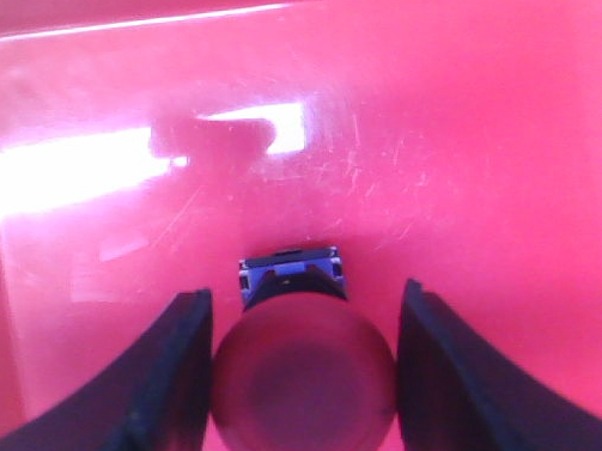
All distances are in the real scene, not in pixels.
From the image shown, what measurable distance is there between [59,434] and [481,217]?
0.16 metres

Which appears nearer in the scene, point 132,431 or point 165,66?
point 132,431

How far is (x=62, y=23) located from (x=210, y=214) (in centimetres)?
7.0

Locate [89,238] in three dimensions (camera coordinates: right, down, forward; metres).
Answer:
(-0.065, 0.004, 0.181)

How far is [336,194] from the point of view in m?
0.19

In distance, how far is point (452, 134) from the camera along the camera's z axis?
19.1 cm

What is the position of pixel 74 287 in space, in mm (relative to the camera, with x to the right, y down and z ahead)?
(-69, 19, 182)

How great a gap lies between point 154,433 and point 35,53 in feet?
0.44

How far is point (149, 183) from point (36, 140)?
0.04m

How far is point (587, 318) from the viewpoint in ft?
0.67

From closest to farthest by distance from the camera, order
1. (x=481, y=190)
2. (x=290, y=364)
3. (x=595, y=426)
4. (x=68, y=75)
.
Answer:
(x=595, y=426), (x=290, y=364), (x=68, y=75), (x=481, y=190)

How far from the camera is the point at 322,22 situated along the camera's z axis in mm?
181

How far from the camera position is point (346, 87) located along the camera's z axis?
0.18 metres

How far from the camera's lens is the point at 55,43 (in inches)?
6.77

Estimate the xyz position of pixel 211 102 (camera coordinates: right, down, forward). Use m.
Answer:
(-0.028, -0.038, 0.181)

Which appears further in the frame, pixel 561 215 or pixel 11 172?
pixel 561 215

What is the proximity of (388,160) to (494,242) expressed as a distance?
4.6cm

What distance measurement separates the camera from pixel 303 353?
0.11 m

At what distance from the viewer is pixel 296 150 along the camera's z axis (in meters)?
0.19

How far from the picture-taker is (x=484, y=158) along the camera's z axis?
193 millimetres

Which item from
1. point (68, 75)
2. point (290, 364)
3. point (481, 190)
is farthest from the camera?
point (481, 190)

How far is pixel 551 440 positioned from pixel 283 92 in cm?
13.8

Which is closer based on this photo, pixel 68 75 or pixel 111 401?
pixel 111 401
